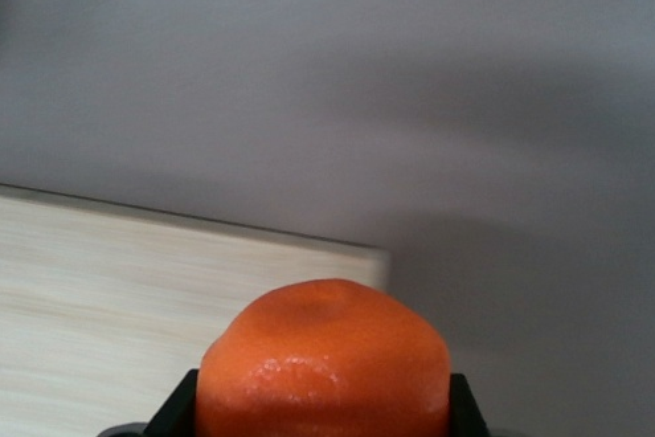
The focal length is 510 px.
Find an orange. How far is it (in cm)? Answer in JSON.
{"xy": [323, 388], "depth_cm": 12.1}
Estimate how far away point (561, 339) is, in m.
0.286
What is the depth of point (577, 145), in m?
0.249
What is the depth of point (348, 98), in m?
0.247
